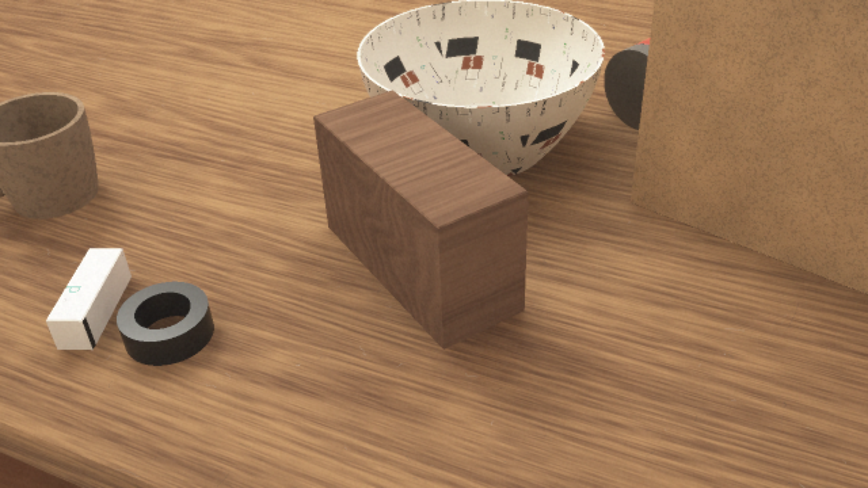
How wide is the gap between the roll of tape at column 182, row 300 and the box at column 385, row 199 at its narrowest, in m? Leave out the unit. 0.10
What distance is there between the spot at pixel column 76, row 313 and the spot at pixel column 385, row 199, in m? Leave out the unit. 0.19
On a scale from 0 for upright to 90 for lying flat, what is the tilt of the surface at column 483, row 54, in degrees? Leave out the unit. 26
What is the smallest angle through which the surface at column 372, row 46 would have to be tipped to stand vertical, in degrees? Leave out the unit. 10
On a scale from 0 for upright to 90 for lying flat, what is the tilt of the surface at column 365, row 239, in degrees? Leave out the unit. 0
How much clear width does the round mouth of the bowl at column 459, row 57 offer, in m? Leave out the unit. 0.17
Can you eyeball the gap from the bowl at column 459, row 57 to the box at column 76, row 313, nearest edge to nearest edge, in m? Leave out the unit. 0.19
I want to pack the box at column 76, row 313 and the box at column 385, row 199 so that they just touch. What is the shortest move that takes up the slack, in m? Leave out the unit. 0.13
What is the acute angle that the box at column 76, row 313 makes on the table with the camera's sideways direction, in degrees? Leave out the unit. 86
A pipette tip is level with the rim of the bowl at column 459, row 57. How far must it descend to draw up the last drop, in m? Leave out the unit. 0.07
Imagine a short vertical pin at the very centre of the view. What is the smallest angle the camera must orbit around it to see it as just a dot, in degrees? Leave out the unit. 52
